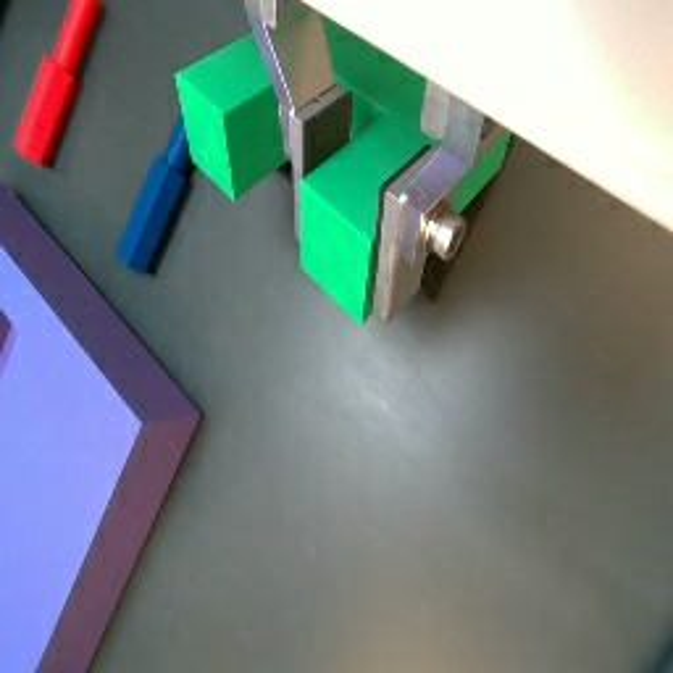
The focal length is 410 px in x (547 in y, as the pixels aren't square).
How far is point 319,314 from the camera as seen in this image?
23.6 cm

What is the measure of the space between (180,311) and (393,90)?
0.555 feet

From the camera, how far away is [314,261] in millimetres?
156

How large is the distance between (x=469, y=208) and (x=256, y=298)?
4.98 inches

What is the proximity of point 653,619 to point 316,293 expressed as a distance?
195 millimetres

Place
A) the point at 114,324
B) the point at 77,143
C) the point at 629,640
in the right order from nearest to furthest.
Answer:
1. the point at 629,640
2. the point at 114,324
3. the point at 77,143

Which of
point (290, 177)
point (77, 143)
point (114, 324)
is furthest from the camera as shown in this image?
point (77, 143)

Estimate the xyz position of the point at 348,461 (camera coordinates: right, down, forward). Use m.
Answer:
(0.011, 0.050, 0.227)

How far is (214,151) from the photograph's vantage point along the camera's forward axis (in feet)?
0.580

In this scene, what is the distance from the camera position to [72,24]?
0.947 feet

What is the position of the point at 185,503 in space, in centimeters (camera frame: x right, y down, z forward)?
(-9.1, 7.8, 26.1)

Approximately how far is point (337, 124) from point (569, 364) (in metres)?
0.137

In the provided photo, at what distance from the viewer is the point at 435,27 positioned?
7.2 centimetres

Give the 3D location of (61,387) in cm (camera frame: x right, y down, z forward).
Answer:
(-14.8, 2.0, 22.7)

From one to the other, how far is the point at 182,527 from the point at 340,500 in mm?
107

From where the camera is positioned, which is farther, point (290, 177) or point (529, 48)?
point (290, 177)

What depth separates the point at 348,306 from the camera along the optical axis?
0.501ft

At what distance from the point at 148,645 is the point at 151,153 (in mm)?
246

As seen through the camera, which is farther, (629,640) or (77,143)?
(77,143)

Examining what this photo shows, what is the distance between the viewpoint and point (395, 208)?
0.386ft

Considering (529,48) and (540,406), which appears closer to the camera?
(529,48)

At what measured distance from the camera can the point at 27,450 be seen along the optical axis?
0.768 ft

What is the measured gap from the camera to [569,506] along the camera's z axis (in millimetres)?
191
